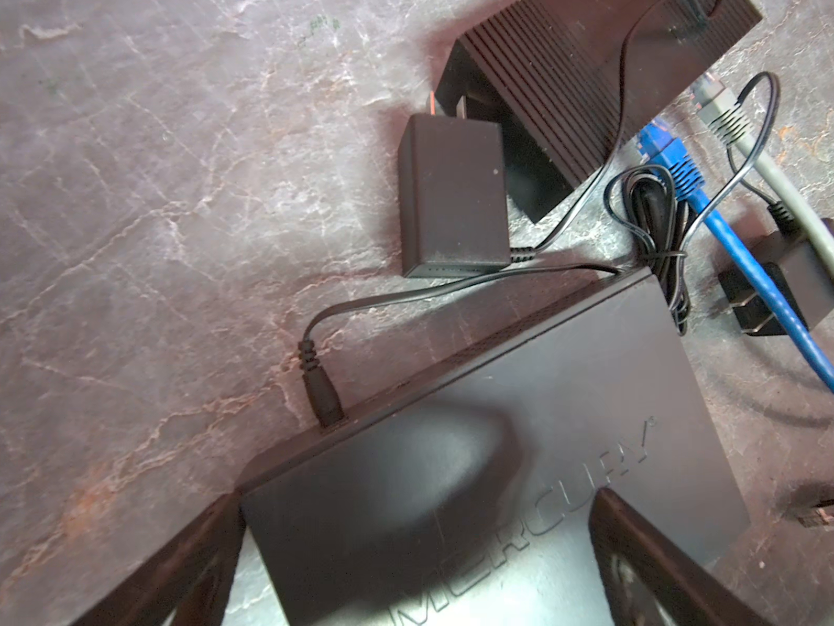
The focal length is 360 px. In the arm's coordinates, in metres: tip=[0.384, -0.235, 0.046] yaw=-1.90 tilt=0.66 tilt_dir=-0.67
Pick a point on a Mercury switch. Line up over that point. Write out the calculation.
Mercury switch: at (515, 422)
Where the gripper would land: (406, 503)
Offset right in the image ≈ 0.036 m
Offset up in the image ≈ 0.020 m
Image right, in the arm's axes = (cos(yaw), sin(yaw)) = (cos(-1.90), sin(-1.90)) = (-0.323, -0.946)
Image up, in the arm's axes = (-sin(yaw), cos(yaw)) = (0.946, -0.323)
Move = offset right · image right + offset up · image up = 0.036 · (-0.323, -0.946) + 0.020 · (0.946, -0.323) = (0.007, -0.041) m
Goal = tip + move = (0.384, -0.235) + (0.007, -0.041) = (0.391, -0.276) m
Distance to move = √(0.007² + (-0.041)²) = 0.042 m
Lined up to begin with (within 0.02 m)? 0.042 ≥ 0.02, so no
